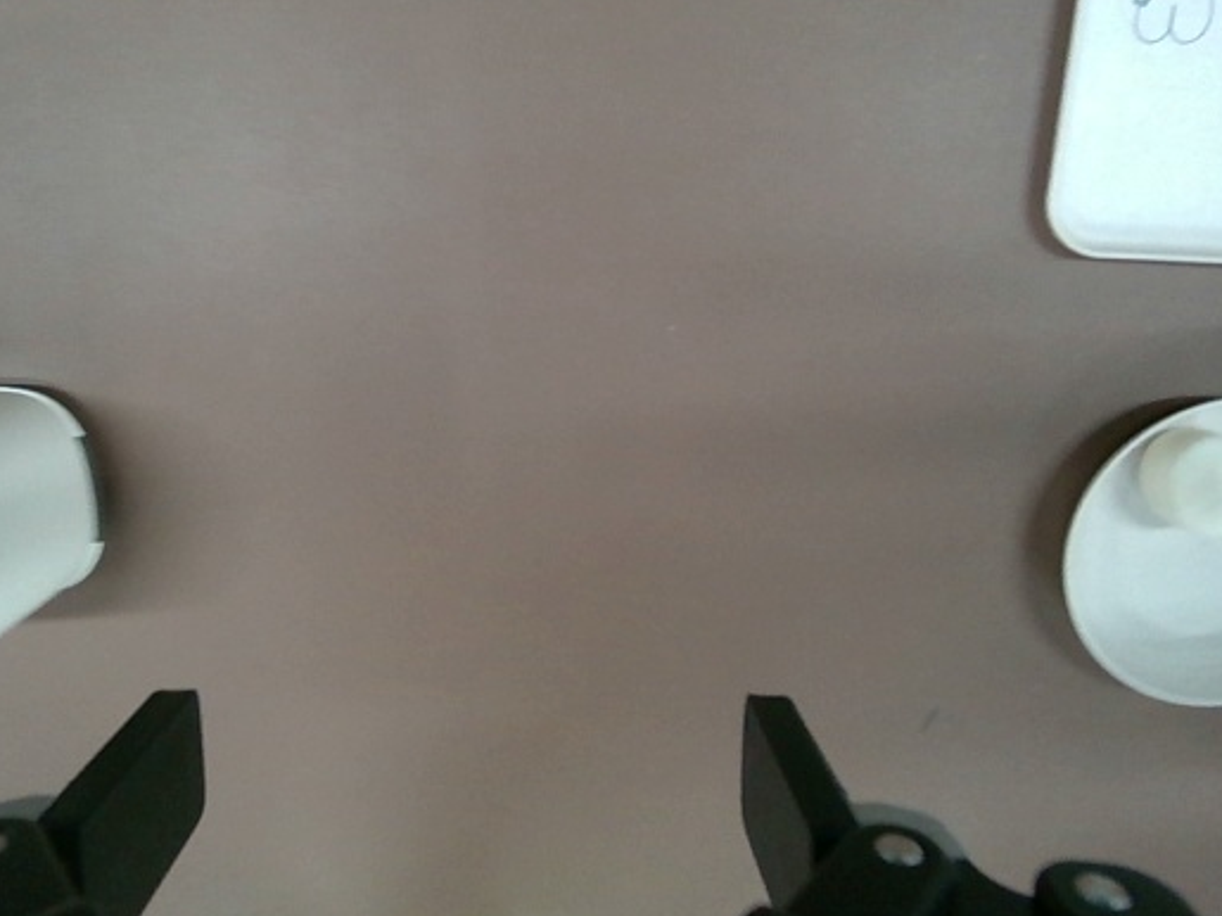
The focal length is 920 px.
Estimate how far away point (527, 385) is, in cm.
56.6
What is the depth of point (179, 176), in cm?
54.6
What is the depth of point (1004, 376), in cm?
55.7
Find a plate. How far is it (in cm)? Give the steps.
Position in the image: (1173, 606)
Opposite edges: (1172, 416), (1172, 701)
Apparent size = 701 - 416 = 285 px
Physical size ≈ 18.3 cm
Depth = focal length × physical size / apparent size = 920 × 18.3 / 285 = 59.1 cm
